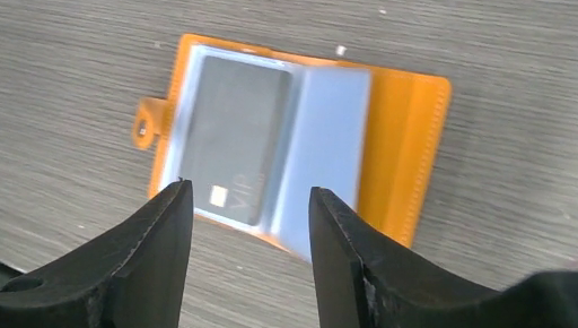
Input: From where the camera sits, does the spot at pixel x=458, y=291 lie nearer than the spot at pixel x=245, y=231?
Output: Yes
Input: From where the camera sits, does the spot at pixel x=327, y=200 lie nearer than the spot at pixel x=349, y=11?
Output: Yes
Input: From where the camera sits, does the spot at pixel x=95, y=291 lie nearer than the spot at pixel x=531, y=141?
Output: Yes
Input: At what distance from the camera does the spot at pixel x=316, y=66 appear? Answer in cm. Just the number.
Output: 25.6
Input: how far is it the spot at pixel x=245, y=231 to the spot at pixel x=531, y=141
Answer in cm. Just the number.
Output: 15.0
Input: What's the 3D distance the spot at pixel x=458, y=291 to the spot at pixel x=349, y=11? Answer in cm. Just the number.
Output: 21.1
